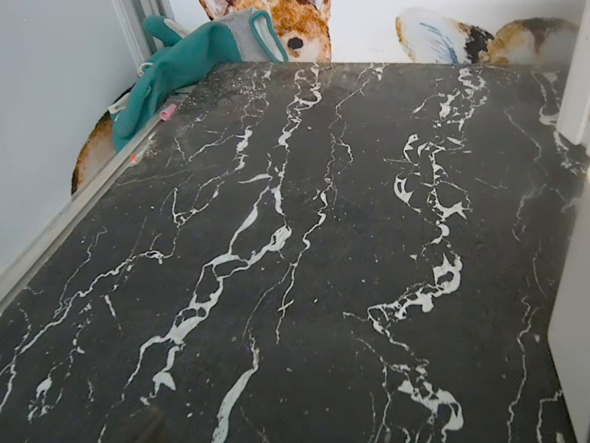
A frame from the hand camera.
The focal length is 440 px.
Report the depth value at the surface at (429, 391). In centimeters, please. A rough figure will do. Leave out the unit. 20
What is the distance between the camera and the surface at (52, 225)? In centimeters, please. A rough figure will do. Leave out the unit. 34
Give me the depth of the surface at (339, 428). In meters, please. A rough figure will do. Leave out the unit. 0.19
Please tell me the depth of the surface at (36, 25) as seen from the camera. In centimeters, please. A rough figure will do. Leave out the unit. 36
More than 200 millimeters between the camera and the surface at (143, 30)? Yep
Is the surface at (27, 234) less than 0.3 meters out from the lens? Nope
